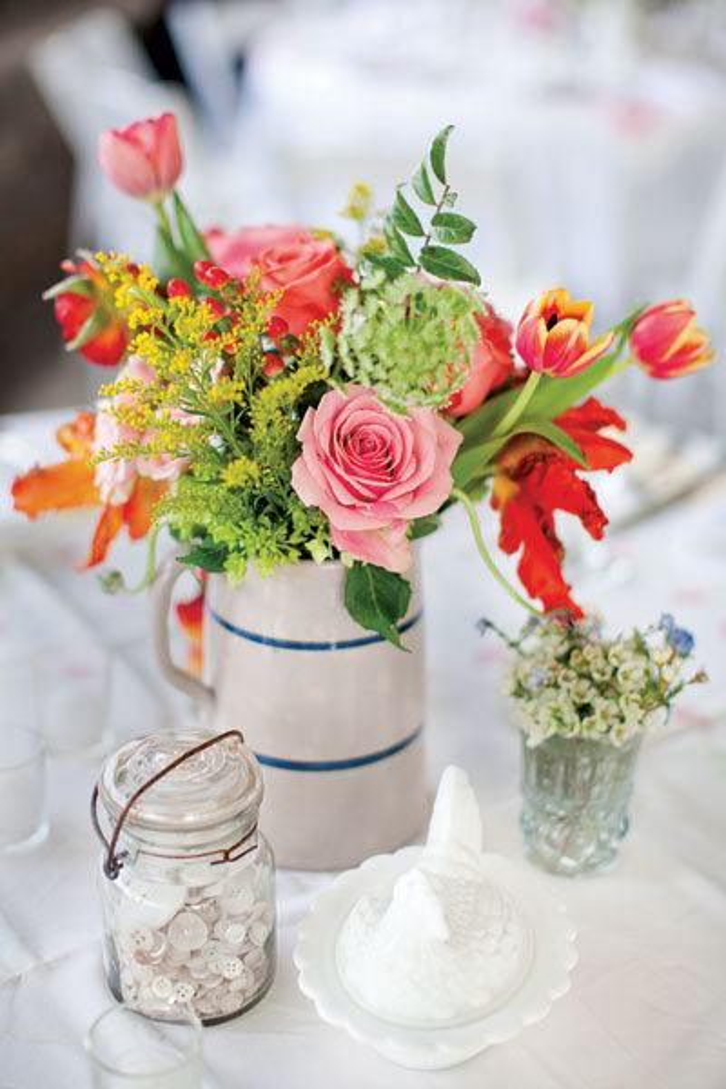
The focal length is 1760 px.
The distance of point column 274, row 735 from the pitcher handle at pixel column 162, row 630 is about 10.3 cm.
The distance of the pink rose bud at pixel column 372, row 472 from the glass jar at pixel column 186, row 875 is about 24.0 cm.
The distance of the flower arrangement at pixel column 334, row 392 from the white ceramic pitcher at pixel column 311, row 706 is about 20.5 cm.
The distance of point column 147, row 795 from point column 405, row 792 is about 22.4 cm.
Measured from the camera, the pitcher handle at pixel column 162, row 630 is 110.6 cm away.
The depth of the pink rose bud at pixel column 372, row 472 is 95.8 cm.
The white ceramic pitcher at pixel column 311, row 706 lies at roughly 105.6 cm from the camera.
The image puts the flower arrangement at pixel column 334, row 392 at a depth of 95.8 cm.
